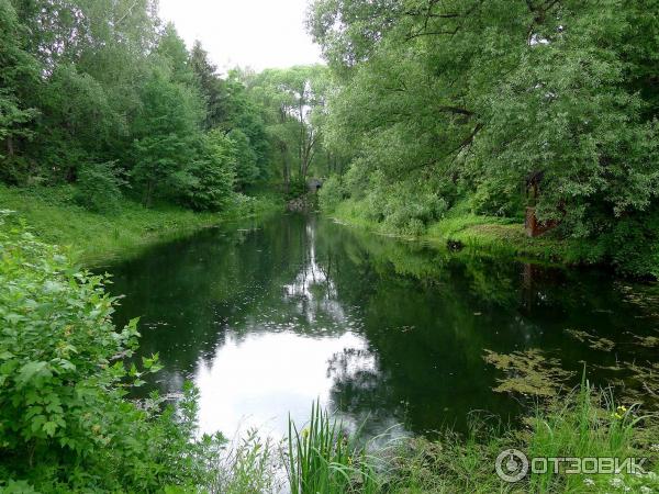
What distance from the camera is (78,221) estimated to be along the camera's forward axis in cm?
1744

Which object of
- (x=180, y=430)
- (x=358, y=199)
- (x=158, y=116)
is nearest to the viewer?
(x=180, y=430)

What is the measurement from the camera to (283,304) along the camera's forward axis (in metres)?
11.2

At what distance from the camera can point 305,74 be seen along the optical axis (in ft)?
166

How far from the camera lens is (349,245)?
2200 cm

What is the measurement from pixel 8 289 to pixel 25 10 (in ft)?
72.3

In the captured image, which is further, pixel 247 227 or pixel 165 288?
pixel 247 227

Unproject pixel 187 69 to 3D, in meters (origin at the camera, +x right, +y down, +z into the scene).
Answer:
(-11.87, -14.81, 37.34)

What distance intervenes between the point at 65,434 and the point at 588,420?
4362 millimetres

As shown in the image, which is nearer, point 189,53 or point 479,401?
point 479,401

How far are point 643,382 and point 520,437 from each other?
272 cm

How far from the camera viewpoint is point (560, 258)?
1541 centimetres

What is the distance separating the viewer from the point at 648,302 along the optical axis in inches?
409

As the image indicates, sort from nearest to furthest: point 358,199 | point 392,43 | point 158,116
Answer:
point 392,43
point 158,116
point 358,199

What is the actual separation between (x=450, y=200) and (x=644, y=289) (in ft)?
46.9

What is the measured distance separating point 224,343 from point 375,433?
3.97 metres

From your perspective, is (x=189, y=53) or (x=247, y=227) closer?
(x=247, y=227)

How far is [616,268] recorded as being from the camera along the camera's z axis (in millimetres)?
13266

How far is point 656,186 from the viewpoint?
10.8 metres

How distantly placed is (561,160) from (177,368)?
382 inches

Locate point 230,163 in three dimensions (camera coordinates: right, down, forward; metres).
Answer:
(-7.31, -6.18, 32.88)

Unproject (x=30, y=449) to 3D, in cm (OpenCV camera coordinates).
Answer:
(-176, 119, 263)

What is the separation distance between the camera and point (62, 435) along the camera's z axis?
2.53 meters
